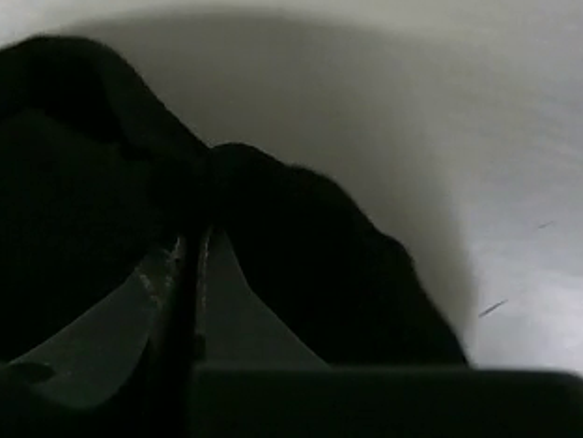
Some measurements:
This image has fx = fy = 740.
If I drew a straight line from point (540, 49) to point (413, 270), how long would it be? In mm, please. No need to be exact. Number only.
Answer: 88
How far is point (561, 251) from me, looking through this camera? In mm, please. No need to be exact. Number only.
Answer: 265
What's the depth to point (202, 75)? In mm, please. No need to be exact. Number only.
Answer: 247
I need to know if point (540, 49) is closer than 100 millimetres to the camera. (Y/N)
Answer: N
Is point (413, 270) less than 100 millimetres out from the lens? (Y/N)
Answer: N
Range to point (514, 218)? In mm, please. No need to be exact. Number only.
Answer: 261
What's the camera's distance to point (249, 403)? In mm, please. No need to be exact. Number only.
Answer: 34
How far does point (516, 322) lie from the point of view of this shot? In mm, please. No need to be exact. Number only.
Answer: 280
